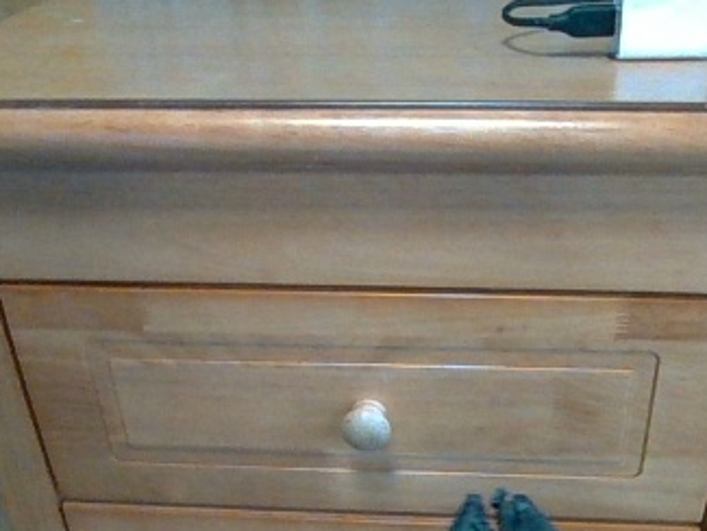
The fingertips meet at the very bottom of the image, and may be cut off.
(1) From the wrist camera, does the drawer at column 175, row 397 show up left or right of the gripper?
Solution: It's left for the drawer at column 175, row 397.
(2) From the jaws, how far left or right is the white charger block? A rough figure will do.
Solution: 12 centimeters right to line up with the white charger block.
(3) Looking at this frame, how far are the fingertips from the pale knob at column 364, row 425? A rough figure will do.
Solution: Estimated at 34 centimeters.
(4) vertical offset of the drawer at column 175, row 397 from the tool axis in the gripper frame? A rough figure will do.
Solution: The TCP, moving up or down in the end effector's frame to center on the drawer at column 175, row 397, needs to go 19 centimeters down.
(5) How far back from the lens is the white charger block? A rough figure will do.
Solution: Approximately 41 centimeters.
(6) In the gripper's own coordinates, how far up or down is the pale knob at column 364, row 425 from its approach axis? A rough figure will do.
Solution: In the gripper's frame, the vertical correction needed to align with the pale knob at column 364, row 425 is 19 centimeters down.
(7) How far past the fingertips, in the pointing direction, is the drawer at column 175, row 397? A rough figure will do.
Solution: Looks like 30 centimeters.
